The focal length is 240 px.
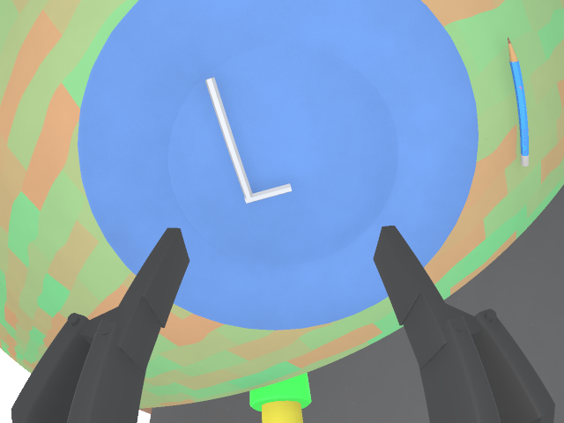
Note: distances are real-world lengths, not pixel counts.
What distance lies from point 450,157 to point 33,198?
30.2 cm

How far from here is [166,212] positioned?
0.133m

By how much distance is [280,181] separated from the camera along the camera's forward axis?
0.435 feet

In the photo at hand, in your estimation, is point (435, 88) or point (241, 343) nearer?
point (435, 88)

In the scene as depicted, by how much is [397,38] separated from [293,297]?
171 mm

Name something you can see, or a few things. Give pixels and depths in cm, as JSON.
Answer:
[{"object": "plate", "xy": [293, 119], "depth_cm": 11.7}, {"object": "hex key", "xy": [234, 150], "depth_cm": 11.8}, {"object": "pencil", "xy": [520, 105], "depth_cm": 11.1}]

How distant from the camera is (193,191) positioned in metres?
0.131

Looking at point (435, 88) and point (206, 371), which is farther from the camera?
point (206, 371)

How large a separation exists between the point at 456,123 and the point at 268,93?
0.346ft

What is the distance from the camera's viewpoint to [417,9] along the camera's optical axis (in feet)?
0.245

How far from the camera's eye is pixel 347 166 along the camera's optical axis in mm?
131

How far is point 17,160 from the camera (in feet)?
0.352

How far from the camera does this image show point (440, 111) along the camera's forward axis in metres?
0.107

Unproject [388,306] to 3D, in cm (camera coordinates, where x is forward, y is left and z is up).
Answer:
(20.2, -10.0, -8.9)

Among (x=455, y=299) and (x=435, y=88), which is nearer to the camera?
(x=435, y=88)

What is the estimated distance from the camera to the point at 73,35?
0.079 m

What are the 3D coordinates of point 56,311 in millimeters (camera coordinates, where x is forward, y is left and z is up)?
(190, 276, -123)

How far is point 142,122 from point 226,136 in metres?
0.046
